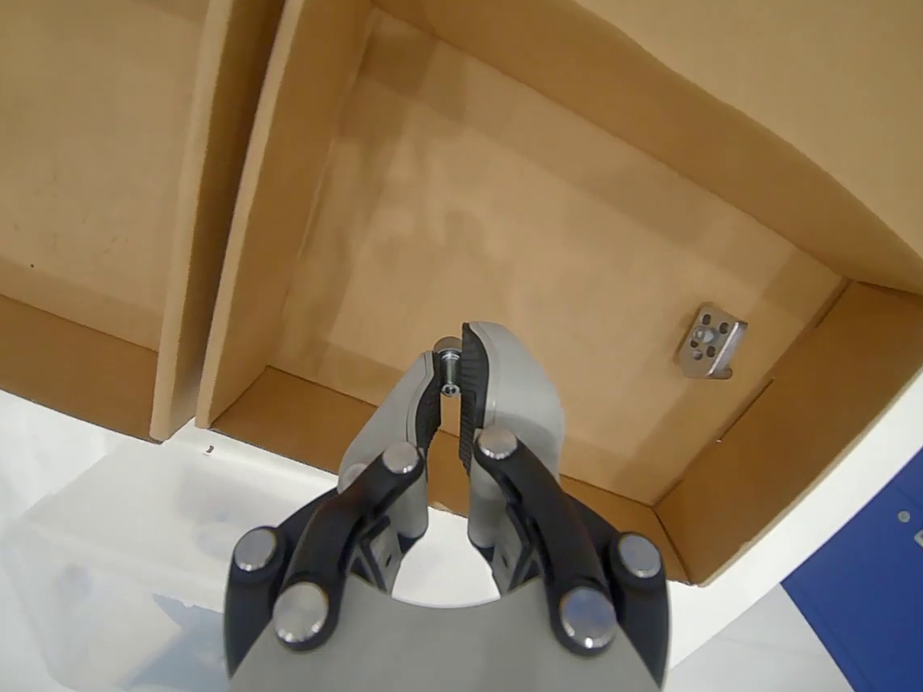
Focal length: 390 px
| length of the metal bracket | 4 centimeters |
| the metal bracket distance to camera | 22 centimeters |
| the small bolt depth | 13 centimeters |
